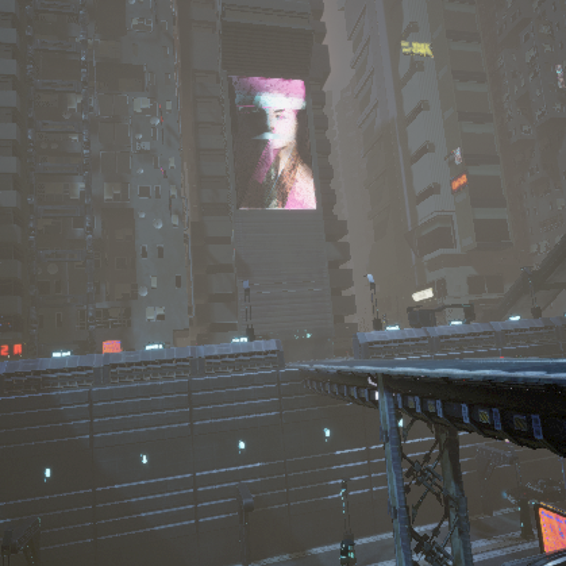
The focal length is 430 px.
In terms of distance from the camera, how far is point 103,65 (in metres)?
44.7

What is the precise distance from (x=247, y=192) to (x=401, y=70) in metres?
29.3

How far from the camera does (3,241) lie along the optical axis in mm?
36507

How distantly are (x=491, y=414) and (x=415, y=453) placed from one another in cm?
2203

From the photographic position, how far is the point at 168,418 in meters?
27.8

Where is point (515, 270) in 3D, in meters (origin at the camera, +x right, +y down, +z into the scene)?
(32.04, -1.54, 58.67)

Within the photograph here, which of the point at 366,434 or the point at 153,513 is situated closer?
the point at 153,513

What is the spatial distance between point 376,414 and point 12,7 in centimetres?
4694

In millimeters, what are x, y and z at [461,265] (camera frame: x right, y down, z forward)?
(24562, -2278, 58780)

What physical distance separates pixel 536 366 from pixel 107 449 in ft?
81.5

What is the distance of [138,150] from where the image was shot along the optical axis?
141ft

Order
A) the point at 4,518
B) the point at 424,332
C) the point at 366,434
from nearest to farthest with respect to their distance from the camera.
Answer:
the point at 4,518, the point at 366,434, the point at 424,332

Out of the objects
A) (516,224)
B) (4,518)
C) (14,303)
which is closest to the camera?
(4,518)

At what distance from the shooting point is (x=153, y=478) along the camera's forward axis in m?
27.2

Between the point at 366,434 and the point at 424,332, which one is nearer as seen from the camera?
the point at 366,434

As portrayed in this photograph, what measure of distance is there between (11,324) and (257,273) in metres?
21.1

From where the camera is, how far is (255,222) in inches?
1695

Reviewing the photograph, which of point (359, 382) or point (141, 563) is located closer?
point (359, 382)

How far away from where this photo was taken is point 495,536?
27.4 m

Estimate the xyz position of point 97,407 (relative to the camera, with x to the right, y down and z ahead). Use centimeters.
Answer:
(-1148, 781, 2702)

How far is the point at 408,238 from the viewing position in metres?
65.8

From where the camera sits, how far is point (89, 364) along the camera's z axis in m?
27.9

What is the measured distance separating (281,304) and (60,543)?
25.0 m
